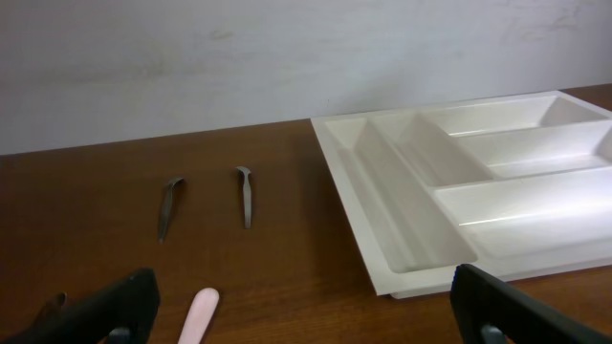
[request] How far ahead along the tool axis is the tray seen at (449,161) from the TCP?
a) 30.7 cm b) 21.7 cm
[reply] a
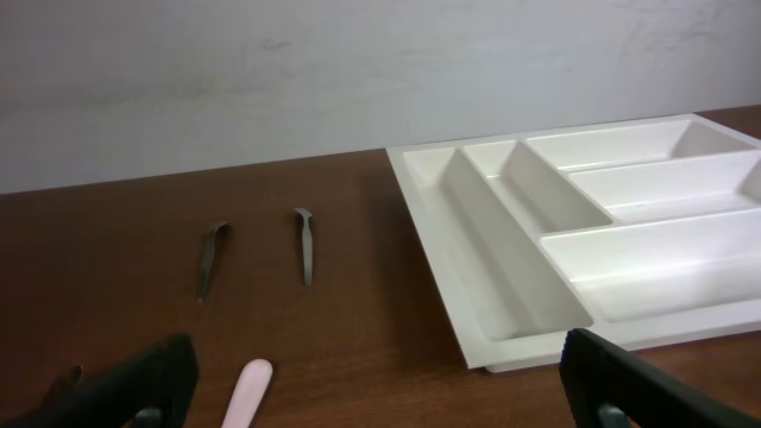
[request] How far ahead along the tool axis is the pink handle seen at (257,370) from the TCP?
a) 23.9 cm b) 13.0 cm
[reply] b
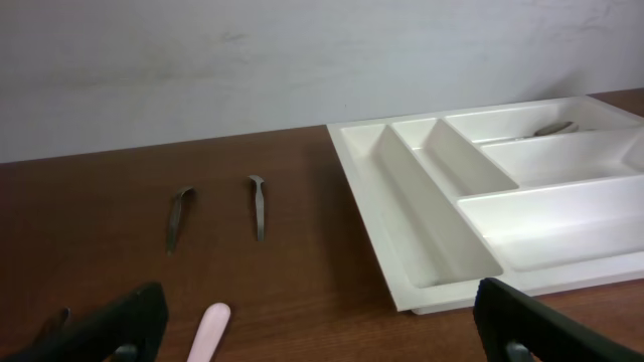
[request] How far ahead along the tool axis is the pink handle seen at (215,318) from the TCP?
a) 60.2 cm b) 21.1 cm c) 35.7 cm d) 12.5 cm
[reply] d
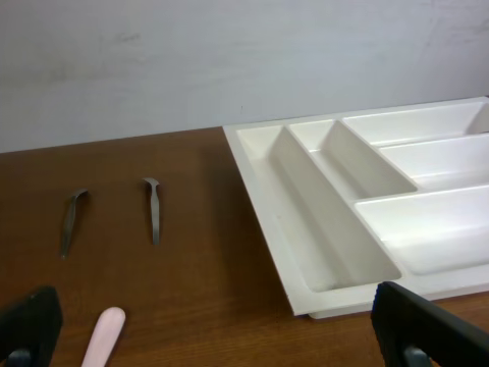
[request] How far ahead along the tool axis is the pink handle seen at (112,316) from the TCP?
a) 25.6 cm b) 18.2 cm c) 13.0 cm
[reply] c
